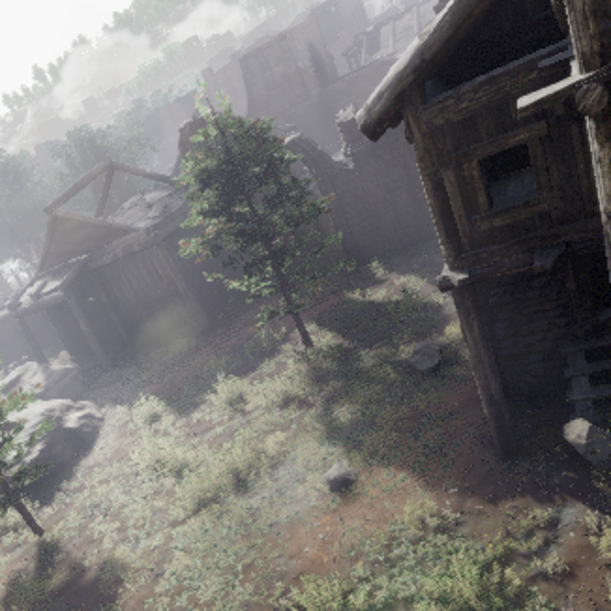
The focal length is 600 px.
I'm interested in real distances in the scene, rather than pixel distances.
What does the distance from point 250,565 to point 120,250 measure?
61.9 feet

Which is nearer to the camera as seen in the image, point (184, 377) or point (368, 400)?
point (368, 400)

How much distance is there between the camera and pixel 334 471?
1410cm

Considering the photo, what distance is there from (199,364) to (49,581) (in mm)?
11711

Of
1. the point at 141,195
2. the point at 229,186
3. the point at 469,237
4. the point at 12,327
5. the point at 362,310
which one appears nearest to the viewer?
the point at 469,237

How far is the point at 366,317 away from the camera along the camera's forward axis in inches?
897

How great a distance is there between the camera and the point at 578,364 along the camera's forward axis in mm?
13705

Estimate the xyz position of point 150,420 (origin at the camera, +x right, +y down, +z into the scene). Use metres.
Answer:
(-5.75, 4.28, 21.20)

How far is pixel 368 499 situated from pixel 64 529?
9384 millimetres

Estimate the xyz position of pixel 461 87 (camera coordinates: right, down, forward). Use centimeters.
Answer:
(231, -326, 1038)

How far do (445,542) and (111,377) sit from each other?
2005 cm

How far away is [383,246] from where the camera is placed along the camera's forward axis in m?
28.5

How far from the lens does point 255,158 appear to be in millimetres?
19777

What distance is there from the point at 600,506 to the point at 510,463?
2.10 meters

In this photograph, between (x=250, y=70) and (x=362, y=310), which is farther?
(x=250, y=70)

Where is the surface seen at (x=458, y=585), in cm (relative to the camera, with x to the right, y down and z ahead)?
(256, 478, 1000)

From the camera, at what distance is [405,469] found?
1390 cm

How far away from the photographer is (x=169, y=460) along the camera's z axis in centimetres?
1786

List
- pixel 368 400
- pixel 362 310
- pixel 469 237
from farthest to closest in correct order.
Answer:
pixel 362 310 > pixel 368 400 > pixel 469 237

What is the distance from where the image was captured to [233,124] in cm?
1965

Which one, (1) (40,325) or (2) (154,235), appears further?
(1) (40,325)

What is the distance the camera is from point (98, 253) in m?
28.7

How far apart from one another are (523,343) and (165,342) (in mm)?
19063
